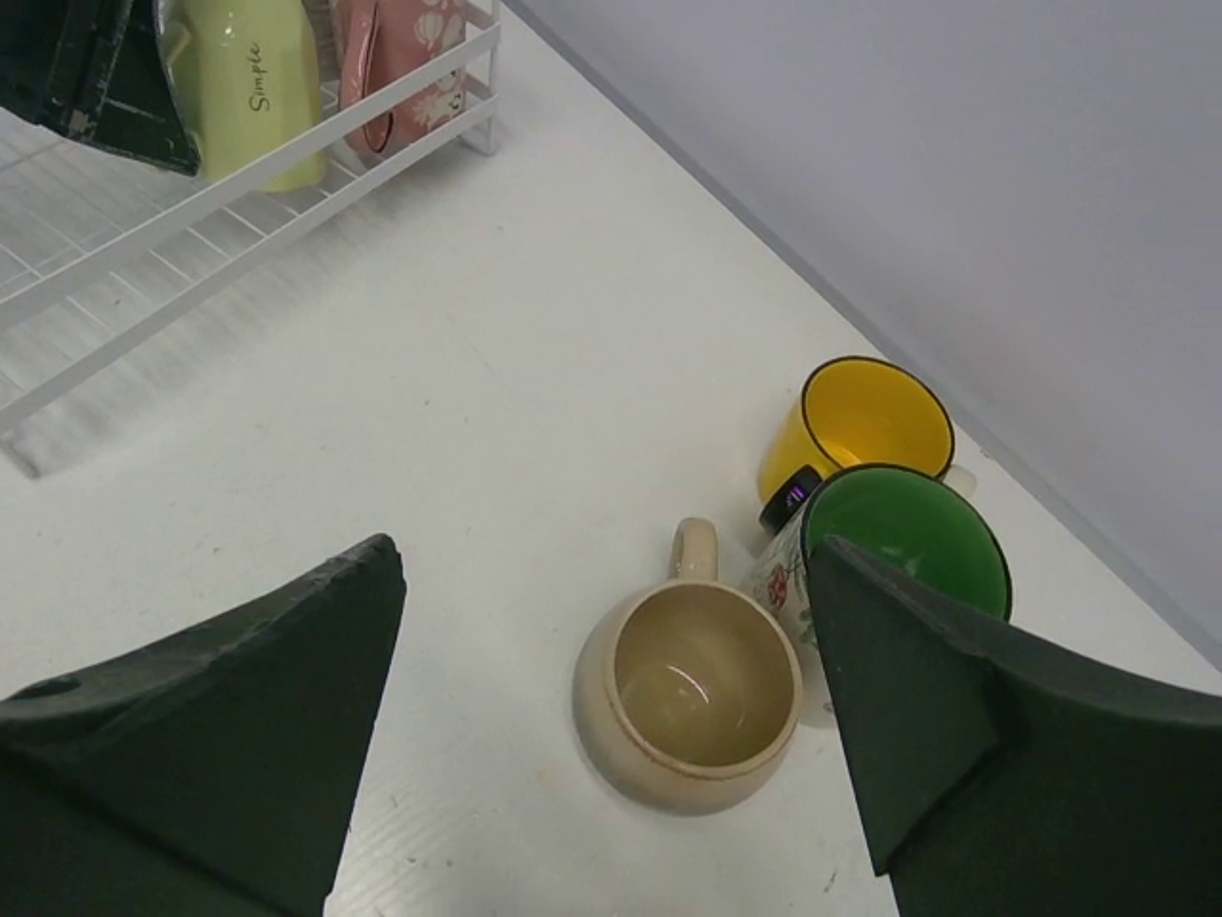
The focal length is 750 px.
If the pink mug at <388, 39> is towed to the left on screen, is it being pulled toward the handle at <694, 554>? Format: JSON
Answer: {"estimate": "no"}
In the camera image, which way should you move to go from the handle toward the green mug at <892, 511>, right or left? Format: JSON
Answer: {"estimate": "right"}
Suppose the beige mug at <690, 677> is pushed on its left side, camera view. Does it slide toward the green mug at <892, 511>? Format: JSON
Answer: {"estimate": "yes"}
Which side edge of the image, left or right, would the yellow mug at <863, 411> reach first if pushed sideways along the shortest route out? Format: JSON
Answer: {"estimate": "right"}
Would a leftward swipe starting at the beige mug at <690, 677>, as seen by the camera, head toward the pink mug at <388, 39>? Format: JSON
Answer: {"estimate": "yes"}
